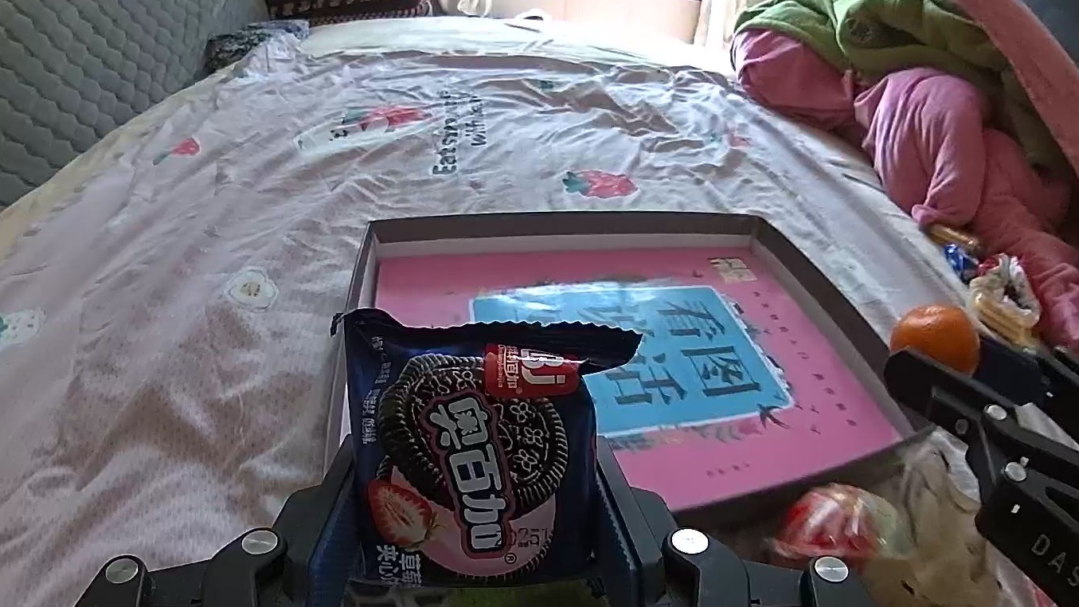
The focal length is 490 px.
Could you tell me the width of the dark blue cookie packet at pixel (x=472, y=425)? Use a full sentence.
A grasp on the dark blue cookie packet at pixel (x=472, y=425) requires a jaw opening of about 5.0 centimeters.
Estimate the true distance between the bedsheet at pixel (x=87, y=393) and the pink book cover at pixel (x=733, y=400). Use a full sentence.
Taking depth into account, the bedsheet at pixel (x=87, y=393) and the pink book cover at pixel (x=733, y=400) are 35.9 centimeters apart.
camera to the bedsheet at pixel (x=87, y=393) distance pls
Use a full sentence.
Seen from the camera, the bedsheet at pixel (x=87, y=393) lies at a depth of 21.3 centimeters.
